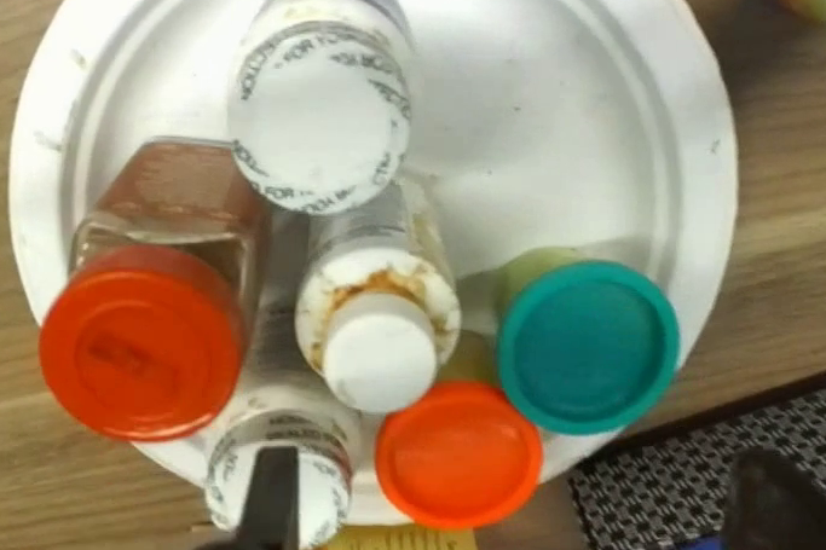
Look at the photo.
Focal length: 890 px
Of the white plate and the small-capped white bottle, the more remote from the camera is the white plate.
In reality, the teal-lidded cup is 5.0 cm wide.
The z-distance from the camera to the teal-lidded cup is 25.2 cm.
